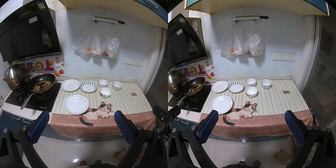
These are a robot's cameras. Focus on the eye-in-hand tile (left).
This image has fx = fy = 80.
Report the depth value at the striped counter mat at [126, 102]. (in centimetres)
66.7 centimetres
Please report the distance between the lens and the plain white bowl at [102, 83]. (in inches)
33.1 inches
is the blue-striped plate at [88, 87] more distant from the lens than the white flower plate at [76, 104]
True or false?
true
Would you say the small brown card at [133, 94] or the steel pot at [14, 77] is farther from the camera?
the small brown card
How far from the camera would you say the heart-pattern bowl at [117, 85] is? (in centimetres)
81.8 centimetres
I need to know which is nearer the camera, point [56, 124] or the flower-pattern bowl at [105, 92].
point [56, 124]
